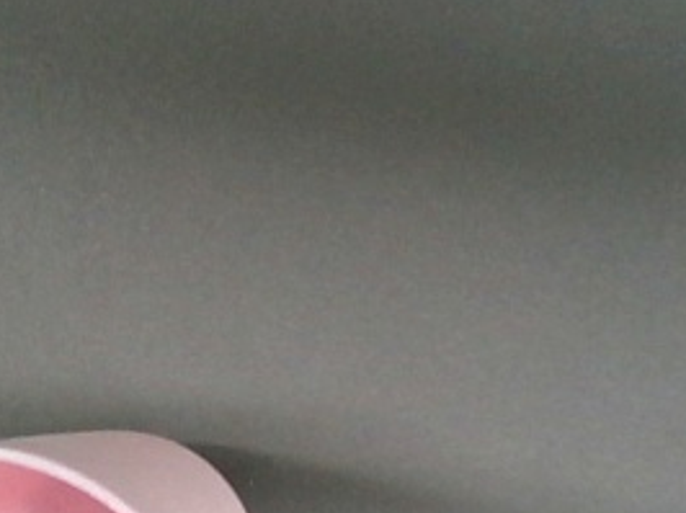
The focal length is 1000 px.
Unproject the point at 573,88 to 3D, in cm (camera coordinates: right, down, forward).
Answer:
(5.3, -3.8, 23.5)

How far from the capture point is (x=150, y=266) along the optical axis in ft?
0.744

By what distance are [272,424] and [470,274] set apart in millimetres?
57

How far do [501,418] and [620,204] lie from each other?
5.6 cm

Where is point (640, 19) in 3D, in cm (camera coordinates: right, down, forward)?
(6.8, -5.4, 23.8)

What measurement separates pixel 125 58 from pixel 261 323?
2.70 inches

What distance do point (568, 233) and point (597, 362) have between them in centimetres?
3.0

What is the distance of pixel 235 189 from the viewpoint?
0.752 feet

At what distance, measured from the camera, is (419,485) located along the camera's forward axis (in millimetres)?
227

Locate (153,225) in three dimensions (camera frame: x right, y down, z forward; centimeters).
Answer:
(-4.4, -0.7, 22.8)

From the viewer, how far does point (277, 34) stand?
0.762 ft

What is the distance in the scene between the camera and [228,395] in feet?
0.741

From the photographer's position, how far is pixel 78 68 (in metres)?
0.229

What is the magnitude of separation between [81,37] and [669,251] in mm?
144

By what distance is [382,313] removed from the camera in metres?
0.229

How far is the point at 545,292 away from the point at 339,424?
56 mm

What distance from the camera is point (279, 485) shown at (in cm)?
22.6

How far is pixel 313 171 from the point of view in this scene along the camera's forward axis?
0.231 m
